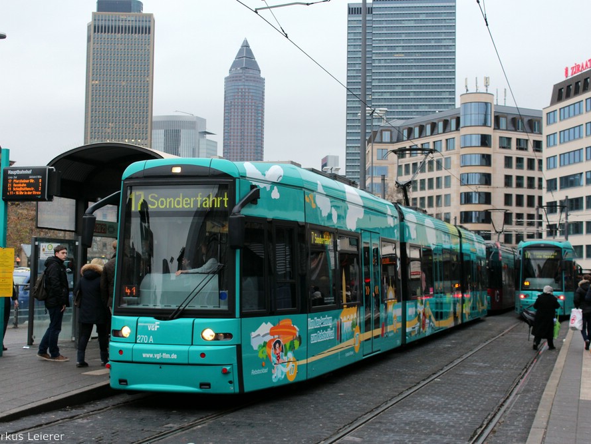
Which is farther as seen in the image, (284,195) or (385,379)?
(385,379)

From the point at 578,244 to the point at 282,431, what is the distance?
74757 millimetres

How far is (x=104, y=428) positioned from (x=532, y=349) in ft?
39.7

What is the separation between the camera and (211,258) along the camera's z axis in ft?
28.8

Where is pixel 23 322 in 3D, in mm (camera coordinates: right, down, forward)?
(-7303, 2696, 19980)

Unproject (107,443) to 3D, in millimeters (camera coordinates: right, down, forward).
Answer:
(-1774, 2088, 7010)

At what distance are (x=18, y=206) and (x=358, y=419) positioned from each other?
1943 inches

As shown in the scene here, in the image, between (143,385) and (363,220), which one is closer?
(143,385)

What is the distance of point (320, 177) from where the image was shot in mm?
11435

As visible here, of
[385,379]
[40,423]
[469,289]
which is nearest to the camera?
[40,423]

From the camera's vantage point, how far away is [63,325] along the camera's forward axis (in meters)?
13.9

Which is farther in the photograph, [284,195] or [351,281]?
[351,281]

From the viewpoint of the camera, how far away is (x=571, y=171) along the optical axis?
254ft

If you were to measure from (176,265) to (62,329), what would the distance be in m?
6.14

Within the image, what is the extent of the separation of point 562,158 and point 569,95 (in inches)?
263

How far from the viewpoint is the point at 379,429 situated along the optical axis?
8.02 metres

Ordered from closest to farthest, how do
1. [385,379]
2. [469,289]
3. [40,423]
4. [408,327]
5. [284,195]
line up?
[40,423] → [284,195] → [385,379] → [408,327] → [469,289]

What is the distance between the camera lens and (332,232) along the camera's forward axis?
1129 cm

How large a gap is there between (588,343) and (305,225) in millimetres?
8900

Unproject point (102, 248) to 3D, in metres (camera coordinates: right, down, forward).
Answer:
(-3.83, 0.53, 14.77)

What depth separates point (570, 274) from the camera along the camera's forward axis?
1069 inches

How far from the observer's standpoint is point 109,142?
1252 centimetres

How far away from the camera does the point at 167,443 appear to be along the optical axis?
712 cm
